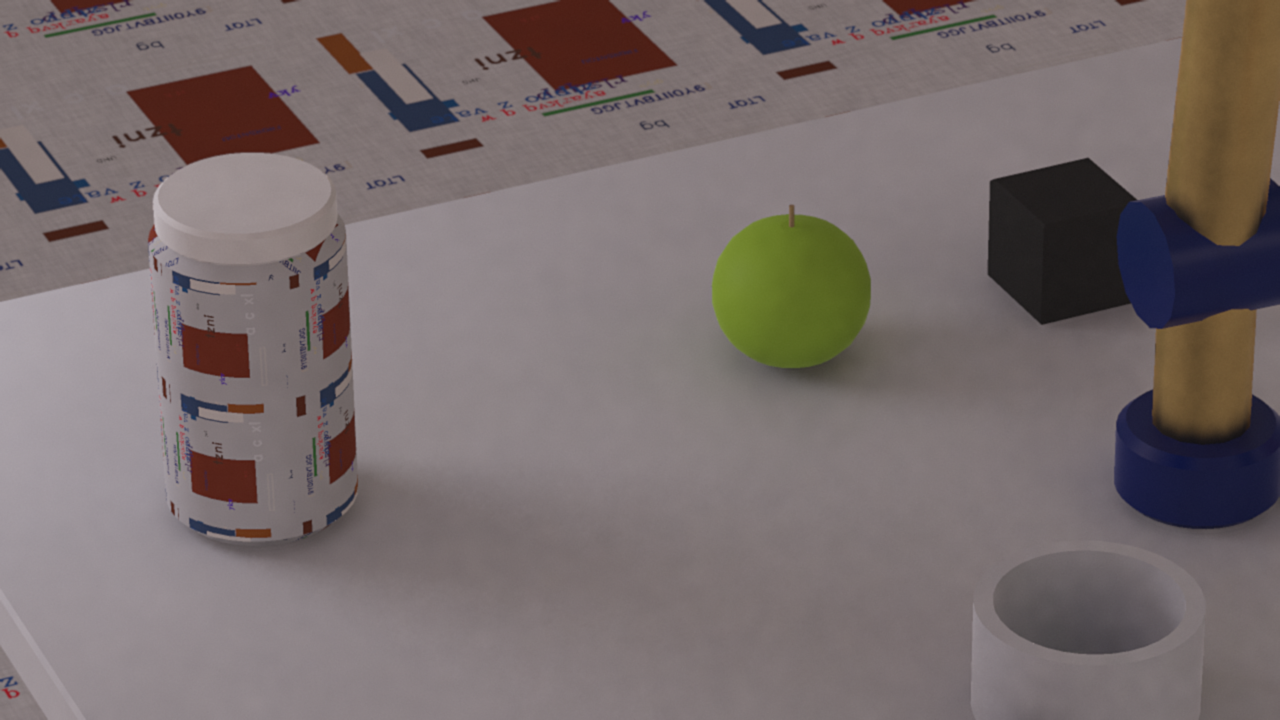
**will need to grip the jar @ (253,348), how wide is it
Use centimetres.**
8 cm

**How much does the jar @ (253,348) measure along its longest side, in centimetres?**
16 cm

